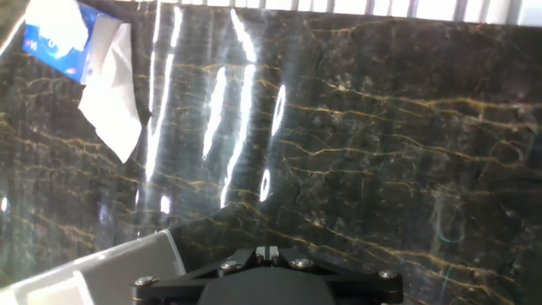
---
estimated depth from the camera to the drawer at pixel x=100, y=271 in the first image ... 34.3 cm
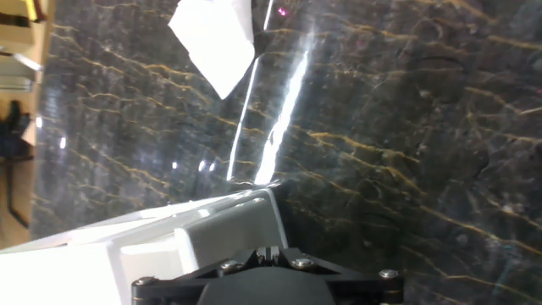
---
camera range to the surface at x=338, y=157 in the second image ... 36.7 cm
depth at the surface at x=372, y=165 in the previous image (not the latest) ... 37.6 cm
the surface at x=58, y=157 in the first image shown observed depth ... 61.6 cm
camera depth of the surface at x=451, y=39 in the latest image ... 30.6 cm
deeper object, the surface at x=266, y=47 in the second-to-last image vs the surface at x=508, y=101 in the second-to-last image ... The surface at x=266, y=47 in the second-to-last image
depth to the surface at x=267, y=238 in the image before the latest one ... 44.3 cm
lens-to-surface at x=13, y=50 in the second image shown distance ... 153.6 cm
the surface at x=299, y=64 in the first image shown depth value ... 40.1 cm
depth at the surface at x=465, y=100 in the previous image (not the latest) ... 33.2 cm
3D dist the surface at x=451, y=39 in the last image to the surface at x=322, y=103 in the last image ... 12.2 cm
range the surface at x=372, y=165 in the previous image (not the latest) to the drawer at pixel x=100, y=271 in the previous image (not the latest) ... 26.9 cm
